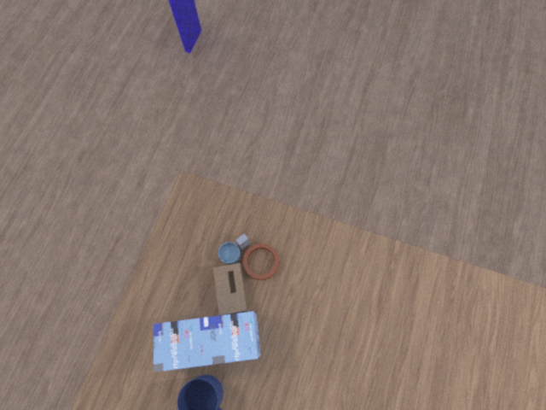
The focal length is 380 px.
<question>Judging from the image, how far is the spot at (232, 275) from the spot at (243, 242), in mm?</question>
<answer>97</answer>
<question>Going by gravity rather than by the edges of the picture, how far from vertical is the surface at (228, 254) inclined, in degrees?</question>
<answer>90</answer>
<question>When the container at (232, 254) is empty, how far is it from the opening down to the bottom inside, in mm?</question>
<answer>26</answer>
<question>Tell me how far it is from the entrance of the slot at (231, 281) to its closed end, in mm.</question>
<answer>25</answer>
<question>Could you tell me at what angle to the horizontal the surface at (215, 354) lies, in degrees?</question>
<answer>0</answer>
